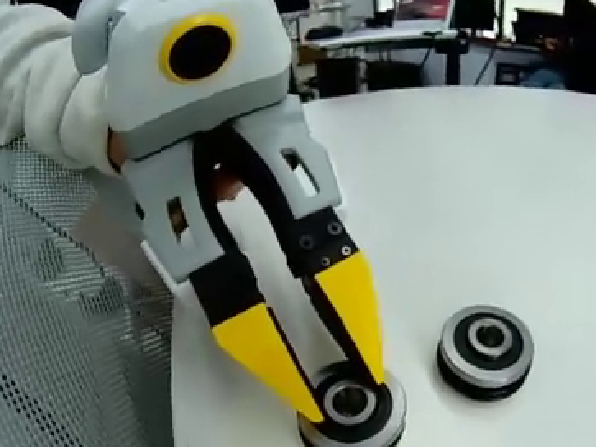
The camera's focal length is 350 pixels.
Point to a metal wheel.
column 358, row 414

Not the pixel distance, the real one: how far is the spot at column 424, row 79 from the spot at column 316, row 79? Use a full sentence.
Between the spot at column 424, row 79 and the spot at column 316, row 79, the distance is 162.5 centimeters.

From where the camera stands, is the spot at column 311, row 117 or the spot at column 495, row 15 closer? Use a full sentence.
In this photo, of the spot at column 311, row 117 and the spot at column 495, row 15, the one closer to the camera is the spot at column 311, row 117.

